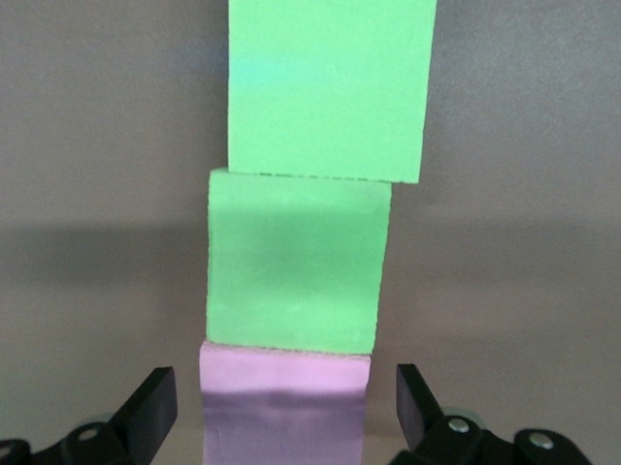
Kindly provide the distance between the pink block at pixel <283, 408> and point <576, 449>. Round it. Tell me briefly.
Just about 9 centimeters.
which one closer to camera, point <576, 449> or point <471, 28>? Answer in a sentence.
Point <576, 449> is closer to the camera.
What is the distance between point <578, 269> and point <471, 28>, measured point to point? Round it. Answer in a sentence.
It's about 13 centimeters.
the pink block at pixel <283, 408> vs point <428, 285>, which is further away
Answer in a sentence.
Point <428, 285> lies farther out.
What distance separates point <99, 106> from the camera? Round it. Answer in a sentence.
It's about 17 centimeters away.
